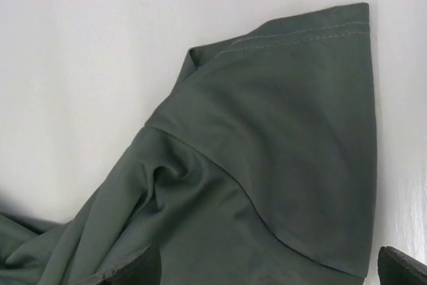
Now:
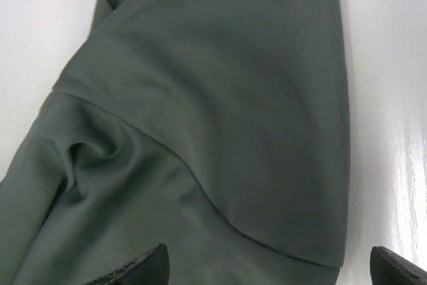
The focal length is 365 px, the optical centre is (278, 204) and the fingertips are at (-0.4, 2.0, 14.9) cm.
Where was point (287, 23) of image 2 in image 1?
[330, 83]
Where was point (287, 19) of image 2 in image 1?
[331, 80]
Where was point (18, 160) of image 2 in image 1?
[112, 177]
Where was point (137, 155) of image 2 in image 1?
[205, 178]
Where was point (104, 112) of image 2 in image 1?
[182, 143]
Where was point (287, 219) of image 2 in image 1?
[323, 235]
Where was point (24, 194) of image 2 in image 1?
[114, 204]
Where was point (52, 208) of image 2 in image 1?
[131, 217]
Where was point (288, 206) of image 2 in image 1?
[324, 224]
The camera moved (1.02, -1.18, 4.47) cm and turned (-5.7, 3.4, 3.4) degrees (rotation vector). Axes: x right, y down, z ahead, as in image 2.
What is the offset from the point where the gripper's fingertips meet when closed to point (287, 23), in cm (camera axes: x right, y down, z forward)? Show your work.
Match in image 1: (330, 83)
Lens distortion: small
Corrected for the turn = (330, 83) rotated by (5.7, -3.4, -3.4) degrees = (301, 40)
Disparity in y = 40 - 23 = 17 px
Pixels from centre = 40 - 204 = -164 px
Depth = (focal length × move down - pixels from centre × move ahead) / disparity = (365 × (-1.18) - (-164) × 4.47) / 17 = (-430.7 - (-733.08)) / 17 = 302.38 / 17 = 17.8 cm
Right of the camera = (x - centre x) × depth / focal length = (287 - 278) × 17.8 / 365 = 0.4 cm
Down from the camera = (y - centre y) × depth / focal length = (23 - 204) × 17.8 / 365 = -8.8 cm
From the fingertips = (right, down, depth) - fingertips = (0.4, -8.8, 17.8) - (-0.4, 2.0, 14.9) = (0.8, -10.8, 2.9) cm
Is that point where the fingertips would close? no
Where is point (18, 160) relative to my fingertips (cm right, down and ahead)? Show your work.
Match in image 1: (112, 177)
Lens distortion: small
Corrected for the turn = (112, 177) rotated by (5.7, -3.4, -3.4) degrees = (81, 150)
Disparity in x = 81 - 18 = 63 px
Pixels from centre = 81 - 278 = -197 px
Depth = (focal length × move right - pixels from centre × move ahead) / disparity = (365 × 1.02 - (-197) × 4.47) / 63 = (372.3 - (-880.59)) / 63 = 1252.89 / 63 = 19.9 cm
Right of the camera ≈ -14.4 cm
Down from the camera ≈ -2.4 cm
From the fingertips = (right, down, depth) - fingertips = (-14.4, -2.4, 19.9) - (-0.4, 2.0, 14.9) = (-14.0, -4.4, 5.0) cm
Is that point where the fingertips would close? no
